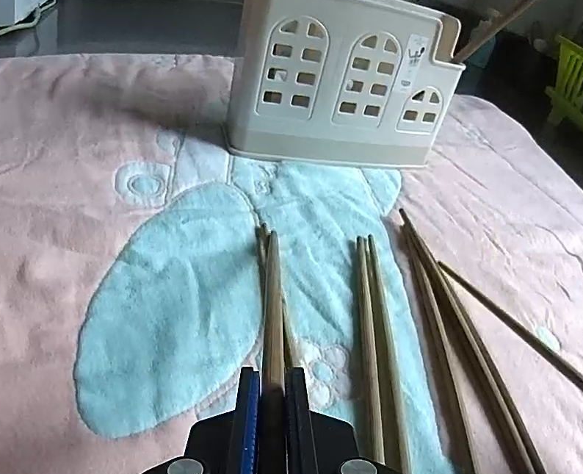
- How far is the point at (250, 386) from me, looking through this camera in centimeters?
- 11.0 centimeters.
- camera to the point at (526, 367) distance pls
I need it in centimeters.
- 25.1 centimeters.
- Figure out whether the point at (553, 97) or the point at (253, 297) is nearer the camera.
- The point at (253, 297).
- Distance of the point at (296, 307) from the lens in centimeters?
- 24.9 centimeters.
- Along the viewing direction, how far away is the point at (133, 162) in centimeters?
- 32.4 centimeters.
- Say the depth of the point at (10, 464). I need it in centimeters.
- 14.1 centimeters.
